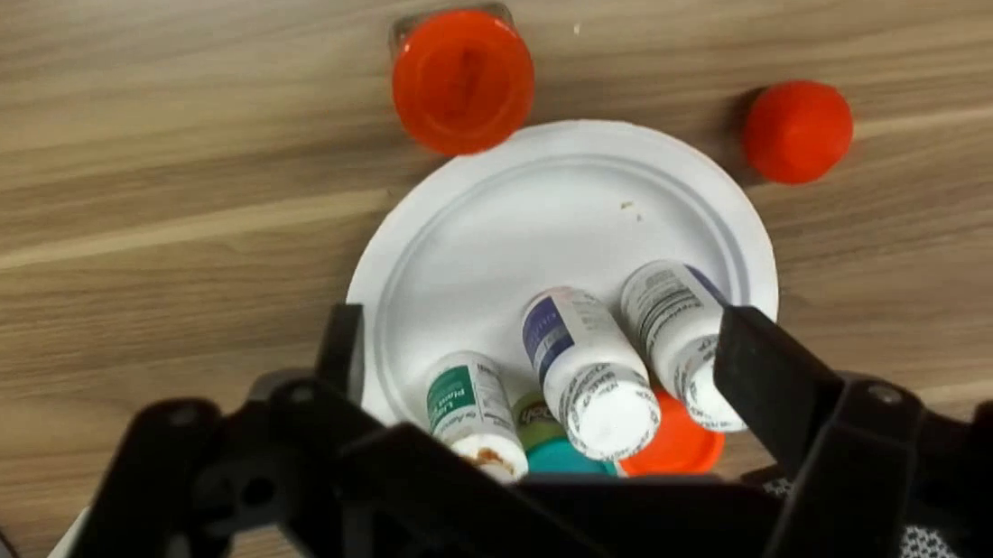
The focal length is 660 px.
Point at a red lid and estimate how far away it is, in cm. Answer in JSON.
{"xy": [465, 76], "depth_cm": 19.9}
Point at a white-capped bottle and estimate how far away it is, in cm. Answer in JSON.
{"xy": [670, 302], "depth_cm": 30.4}
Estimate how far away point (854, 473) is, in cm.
8.8
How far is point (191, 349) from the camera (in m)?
0.350
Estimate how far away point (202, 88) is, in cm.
30.3
